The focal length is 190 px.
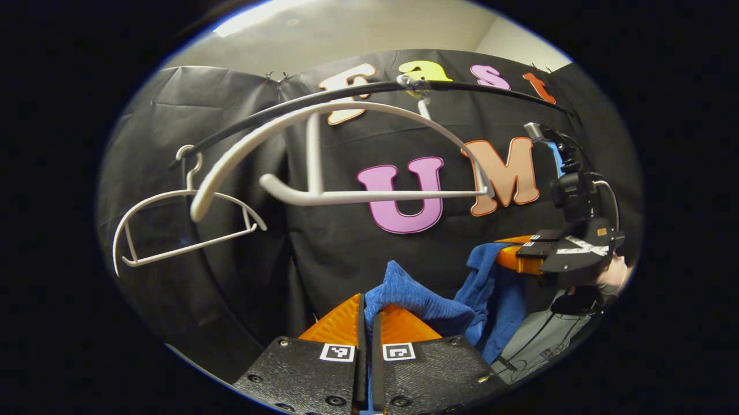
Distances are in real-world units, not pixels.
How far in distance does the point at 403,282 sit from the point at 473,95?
795 mm

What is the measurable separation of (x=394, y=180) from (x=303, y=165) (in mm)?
365

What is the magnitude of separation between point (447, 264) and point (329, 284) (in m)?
0.471

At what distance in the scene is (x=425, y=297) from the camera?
0.118 metres

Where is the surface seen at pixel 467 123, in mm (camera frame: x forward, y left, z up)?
(511, -345, 347)

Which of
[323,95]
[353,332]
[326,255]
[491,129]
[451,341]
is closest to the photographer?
[451,341]

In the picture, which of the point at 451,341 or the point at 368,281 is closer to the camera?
the point at 451,341

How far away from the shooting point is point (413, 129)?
57.3 cm

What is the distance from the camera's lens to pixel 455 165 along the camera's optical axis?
550 mm

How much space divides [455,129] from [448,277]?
0.585 metres

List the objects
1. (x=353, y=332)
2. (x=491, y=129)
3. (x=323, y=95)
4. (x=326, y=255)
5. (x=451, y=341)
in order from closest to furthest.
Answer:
(x=451, y=341) → (x=353, y=332) → (x=323, y=95) → (x=491, y=129) → (x=326, y=255)

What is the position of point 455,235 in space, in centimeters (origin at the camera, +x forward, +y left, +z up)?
(56.3, -28.9, -9.4)

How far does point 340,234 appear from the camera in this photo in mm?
669

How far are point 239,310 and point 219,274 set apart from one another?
153mm

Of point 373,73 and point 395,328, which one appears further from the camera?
point 373,73

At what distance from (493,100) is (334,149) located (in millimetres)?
706

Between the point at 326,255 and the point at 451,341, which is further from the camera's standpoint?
the point at 326,255

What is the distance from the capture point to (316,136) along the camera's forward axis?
0.102 m

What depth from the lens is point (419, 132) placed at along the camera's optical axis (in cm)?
56.9

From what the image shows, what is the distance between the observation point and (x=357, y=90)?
7.11 inches

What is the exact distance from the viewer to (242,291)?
438mm

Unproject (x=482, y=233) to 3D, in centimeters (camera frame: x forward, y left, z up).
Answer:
(53.5, -38.1, -8.6)

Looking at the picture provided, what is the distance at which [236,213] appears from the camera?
47.4cm
